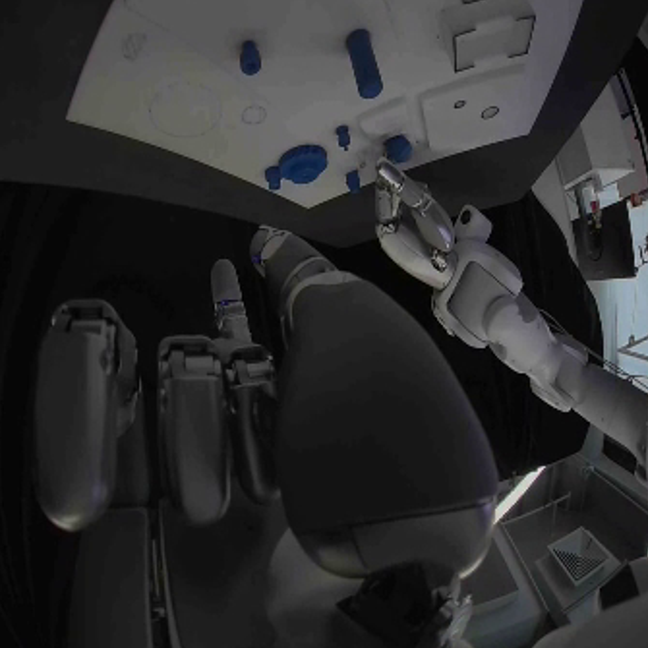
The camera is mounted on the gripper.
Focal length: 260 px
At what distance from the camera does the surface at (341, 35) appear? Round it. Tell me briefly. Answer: The camera is 0.13 metres from the surface at (341, 35).
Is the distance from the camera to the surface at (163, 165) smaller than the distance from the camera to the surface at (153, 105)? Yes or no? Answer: no
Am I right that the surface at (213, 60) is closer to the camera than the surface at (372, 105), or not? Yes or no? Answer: yes
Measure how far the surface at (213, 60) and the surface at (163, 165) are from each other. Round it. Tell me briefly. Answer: roughly 0.15 metres
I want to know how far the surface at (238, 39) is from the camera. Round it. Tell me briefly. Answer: Depth: 0.11 metres.
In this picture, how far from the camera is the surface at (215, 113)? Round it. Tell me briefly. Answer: Close to 0.18 metres.
